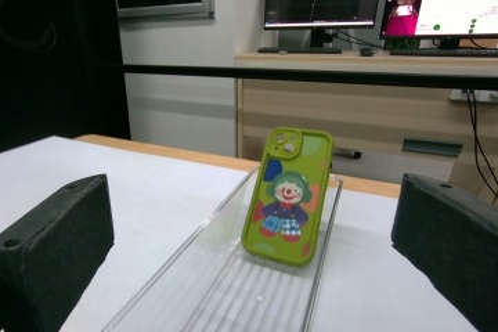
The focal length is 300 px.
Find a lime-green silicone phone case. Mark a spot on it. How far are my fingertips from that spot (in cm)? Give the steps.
Where the fingertips would meet: pixel (249, 188), depth ≈ 11.2 cm
Lime-green silicone phone case: pixel (282, 222), depth ≈ 31.8 cm
Forward = object depth − fingertip depth = 31.8 − 11.2 = 20.6 cm
Right of the fingertips ≈ 5.2 cm
Down from the fingertips ≈ 5.1 cm
Straight-line distance = √(forward² + right² + down²) = √(20.6² + 5.2² + 5.1²) = 21.8 cm
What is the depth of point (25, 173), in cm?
52.6
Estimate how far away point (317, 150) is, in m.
0.340
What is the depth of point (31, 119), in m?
1.438
